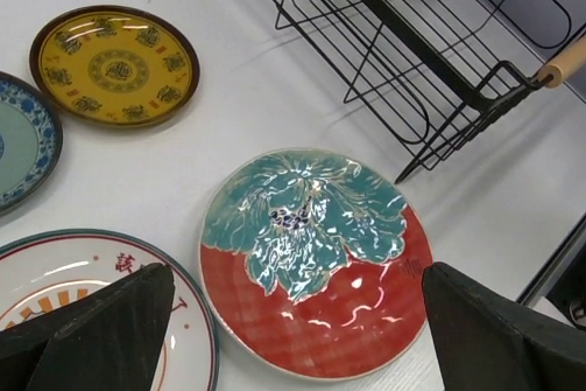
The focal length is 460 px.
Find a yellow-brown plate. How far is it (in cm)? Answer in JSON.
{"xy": [114, 65], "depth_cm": 44.4}
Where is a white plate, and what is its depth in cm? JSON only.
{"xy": [39, 273], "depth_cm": 33.5}
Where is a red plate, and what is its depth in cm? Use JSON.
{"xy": [316, 253], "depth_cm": 41.2}
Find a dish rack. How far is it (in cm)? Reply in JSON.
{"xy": [357, 32], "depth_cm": 57.9}
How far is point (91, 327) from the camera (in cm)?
9.6
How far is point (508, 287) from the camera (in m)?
0.474
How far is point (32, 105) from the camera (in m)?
0.392
